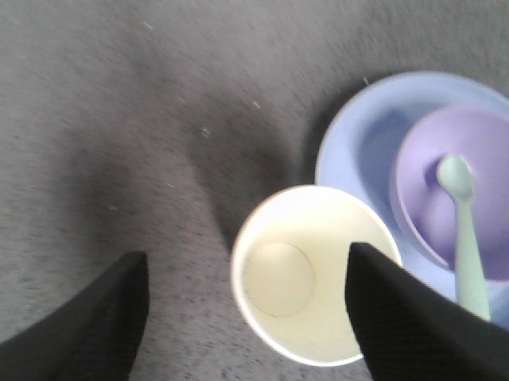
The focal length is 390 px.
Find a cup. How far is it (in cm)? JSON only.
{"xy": [316, 274], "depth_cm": 31.5}
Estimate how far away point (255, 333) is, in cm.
30.4
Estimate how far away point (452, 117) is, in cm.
31.6
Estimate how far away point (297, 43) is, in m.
0.383
